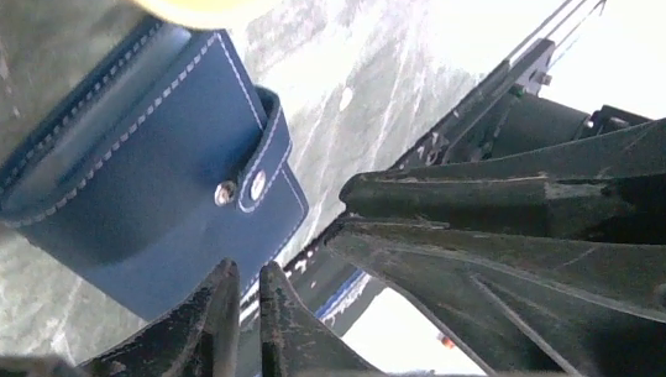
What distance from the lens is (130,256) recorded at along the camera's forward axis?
0.152m

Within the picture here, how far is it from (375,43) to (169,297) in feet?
0.482

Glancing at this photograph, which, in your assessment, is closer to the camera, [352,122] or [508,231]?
[508,231]

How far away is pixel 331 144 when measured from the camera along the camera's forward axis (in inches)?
10.07

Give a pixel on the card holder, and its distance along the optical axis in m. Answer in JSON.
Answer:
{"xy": [145, 177], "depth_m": 0.145}

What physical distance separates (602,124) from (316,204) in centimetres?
24.5

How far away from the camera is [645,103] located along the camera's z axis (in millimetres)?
667

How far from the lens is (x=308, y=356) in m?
0.081

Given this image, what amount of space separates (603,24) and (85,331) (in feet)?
2.181

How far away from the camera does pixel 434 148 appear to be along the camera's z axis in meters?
0.372

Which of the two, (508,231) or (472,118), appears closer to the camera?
(508,231)

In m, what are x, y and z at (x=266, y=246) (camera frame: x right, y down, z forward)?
(-0.027, 0.023, 0.208)

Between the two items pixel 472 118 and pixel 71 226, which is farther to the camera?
pixel 472 118

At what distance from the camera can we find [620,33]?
0.647 m

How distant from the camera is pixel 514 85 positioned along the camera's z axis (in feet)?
1.431

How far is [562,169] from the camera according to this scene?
13.7 cm

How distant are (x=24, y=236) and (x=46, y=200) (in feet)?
0.043

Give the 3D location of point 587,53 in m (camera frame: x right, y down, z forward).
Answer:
(0.297, -0.158, 0.669)
